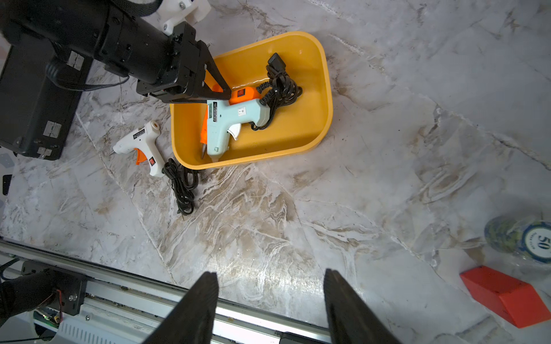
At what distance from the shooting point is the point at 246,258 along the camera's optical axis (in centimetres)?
31.1

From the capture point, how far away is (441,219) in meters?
0.248

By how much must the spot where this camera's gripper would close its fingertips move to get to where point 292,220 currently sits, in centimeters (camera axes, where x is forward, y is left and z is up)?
(20.3, -3.2, -2.0)

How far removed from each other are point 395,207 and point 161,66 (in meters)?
0.336

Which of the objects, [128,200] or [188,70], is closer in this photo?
[188,70]

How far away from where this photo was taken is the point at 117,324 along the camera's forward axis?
358mm

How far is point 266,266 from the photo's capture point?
0.985 ft

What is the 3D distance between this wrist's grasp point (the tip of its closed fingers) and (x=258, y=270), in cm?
22.9

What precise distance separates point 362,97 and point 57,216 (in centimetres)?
68.0

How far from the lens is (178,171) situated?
353mm

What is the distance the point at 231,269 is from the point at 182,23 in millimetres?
321

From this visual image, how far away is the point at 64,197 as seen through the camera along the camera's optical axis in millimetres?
447

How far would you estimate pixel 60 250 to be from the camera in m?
0.427

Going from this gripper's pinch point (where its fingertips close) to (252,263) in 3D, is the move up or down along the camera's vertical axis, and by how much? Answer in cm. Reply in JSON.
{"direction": "down", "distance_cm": 8.7}

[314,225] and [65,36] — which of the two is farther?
[314,225]

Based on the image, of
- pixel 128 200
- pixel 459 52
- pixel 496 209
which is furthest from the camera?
pixel 128 200

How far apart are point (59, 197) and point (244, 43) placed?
53.4cm

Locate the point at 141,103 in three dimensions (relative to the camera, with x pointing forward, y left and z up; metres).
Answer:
(0.420, 0.283, 0.136)

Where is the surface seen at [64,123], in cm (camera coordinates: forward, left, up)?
(46.1, 49.6, 10.7)

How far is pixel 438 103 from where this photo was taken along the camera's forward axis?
266 mm

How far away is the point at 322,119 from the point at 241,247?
0.231m

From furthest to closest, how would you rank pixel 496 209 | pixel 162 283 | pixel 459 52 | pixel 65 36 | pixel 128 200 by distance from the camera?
pixel 128 200 → pixel 162 283 → pixel 459 52 → pixel 496 209 → pixel 65 36

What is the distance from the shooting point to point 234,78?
338 mm

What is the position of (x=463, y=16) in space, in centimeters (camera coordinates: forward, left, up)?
(27.1, -27.1, 20.3)

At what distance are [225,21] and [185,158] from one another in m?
0.276

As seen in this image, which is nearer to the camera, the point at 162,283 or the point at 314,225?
the point at 314,225

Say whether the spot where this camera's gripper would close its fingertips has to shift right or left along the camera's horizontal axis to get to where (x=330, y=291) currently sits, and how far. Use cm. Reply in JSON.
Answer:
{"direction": "right", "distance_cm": 2.6}
